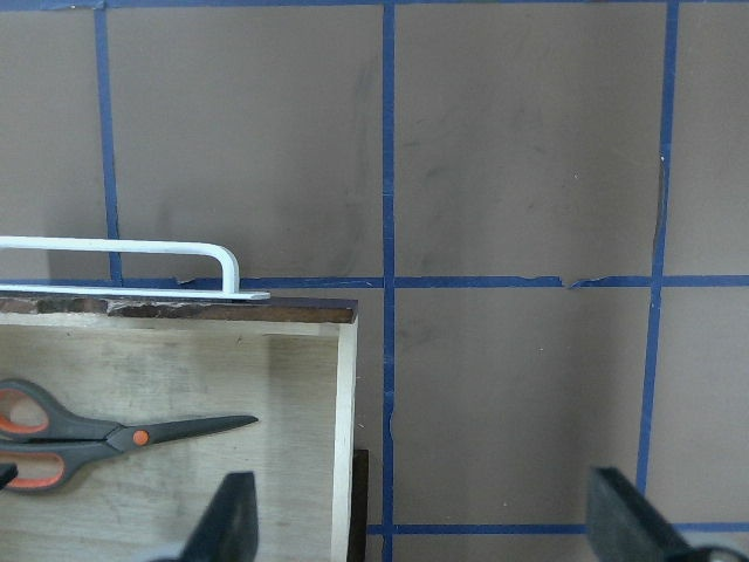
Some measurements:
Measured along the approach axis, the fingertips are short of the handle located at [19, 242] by 18.1 cm.
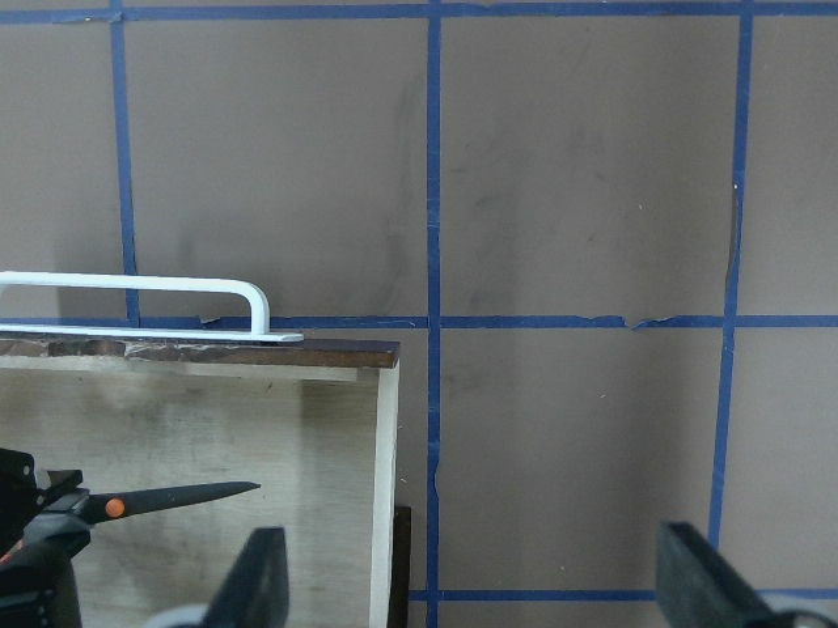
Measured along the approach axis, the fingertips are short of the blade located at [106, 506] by 18.4 cm.
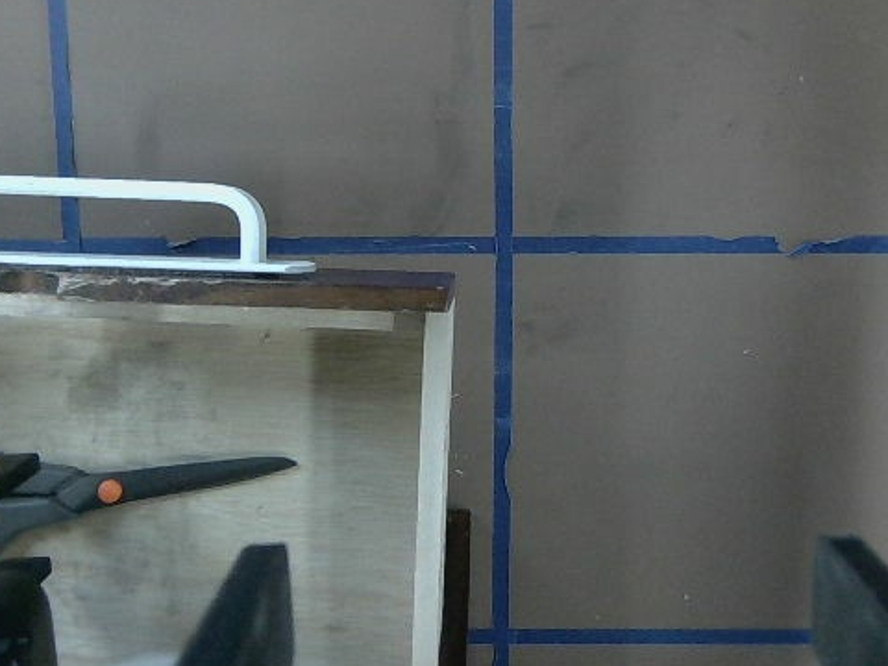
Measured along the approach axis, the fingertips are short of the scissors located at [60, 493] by 19.0 cm.
